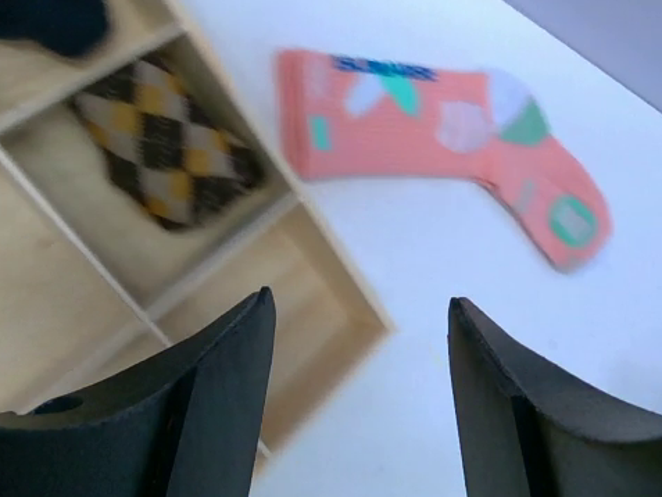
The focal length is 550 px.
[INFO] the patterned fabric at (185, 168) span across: 0.057 m.
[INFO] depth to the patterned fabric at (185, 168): 0.271 m.
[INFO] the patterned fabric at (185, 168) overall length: 0.083 m.
